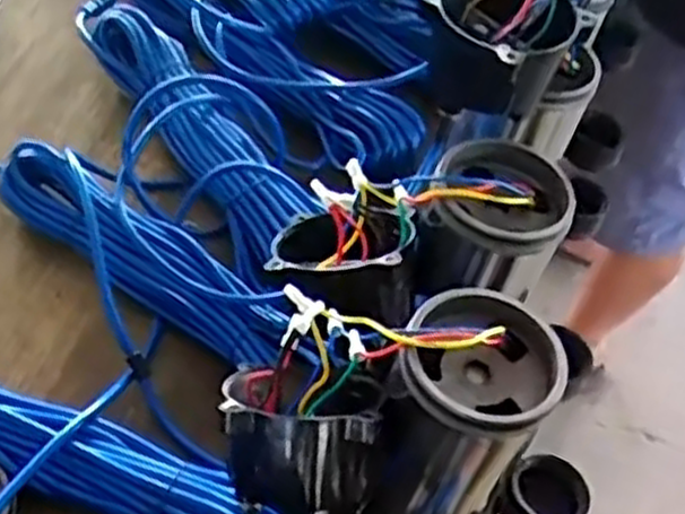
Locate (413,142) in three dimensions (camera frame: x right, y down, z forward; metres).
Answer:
(0.064, -0.104, 0.810)

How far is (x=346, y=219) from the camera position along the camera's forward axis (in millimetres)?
569

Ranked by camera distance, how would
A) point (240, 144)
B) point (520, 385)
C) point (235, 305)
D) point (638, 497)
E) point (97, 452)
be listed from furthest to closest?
point (638, 497)
point (240, 144)
point (235, 305)
point (97, 452)
point (520, 385)

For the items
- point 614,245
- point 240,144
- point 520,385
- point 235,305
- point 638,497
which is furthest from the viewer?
point 638,497

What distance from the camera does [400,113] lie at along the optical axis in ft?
2.670

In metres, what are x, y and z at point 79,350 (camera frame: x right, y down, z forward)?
(-0.203, 0.072, 0.663)

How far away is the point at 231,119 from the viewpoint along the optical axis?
78.5cm

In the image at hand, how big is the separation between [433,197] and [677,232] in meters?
0.995

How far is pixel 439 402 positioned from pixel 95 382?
0.305 m

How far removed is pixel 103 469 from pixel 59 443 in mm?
34

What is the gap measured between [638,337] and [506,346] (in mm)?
1414

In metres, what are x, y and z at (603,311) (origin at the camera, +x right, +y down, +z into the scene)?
(0.527, 0.111, 1.801)

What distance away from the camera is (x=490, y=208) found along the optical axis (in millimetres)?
564

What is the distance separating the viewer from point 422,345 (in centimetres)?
47.2

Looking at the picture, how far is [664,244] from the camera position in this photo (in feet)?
4.779

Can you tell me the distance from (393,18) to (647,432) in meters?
1.129

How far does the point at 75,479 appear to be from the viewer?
560 mm

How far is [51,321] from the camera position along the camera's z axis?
671 mm

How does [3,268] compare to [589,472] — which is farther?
[589,472]

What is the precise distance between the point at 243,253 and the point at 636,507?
1173 mm

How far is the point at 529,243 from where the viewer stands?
554mm

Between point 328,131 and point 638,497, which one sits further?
point 638,497
